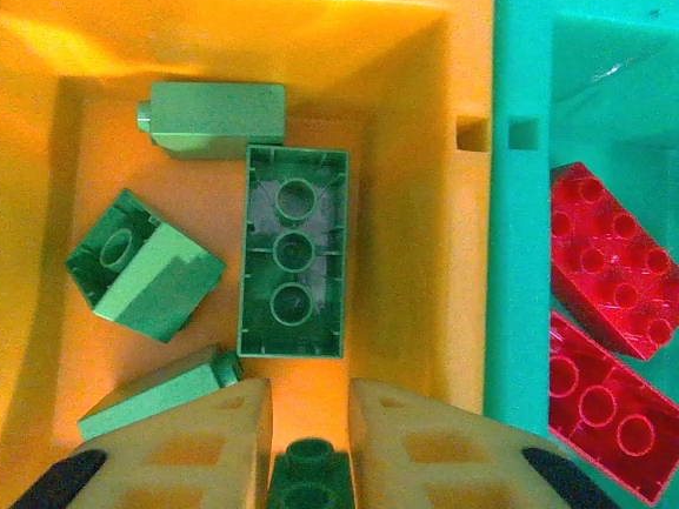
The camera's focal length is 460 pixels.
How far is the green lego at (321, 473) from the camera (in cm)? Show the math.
Physical span ≈ 1.4 cm
Endpoints: (272, 473), (350, 473)
Span in pixels = 350 - 272 = 78 px
Depth = focal length × physical span / span in pixels = 460 × 1.4 / 78 = 8.3 cm
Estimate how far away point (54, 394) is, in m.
0.149
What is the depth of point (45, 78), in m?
0.130
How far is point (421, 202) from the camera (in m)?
0.104
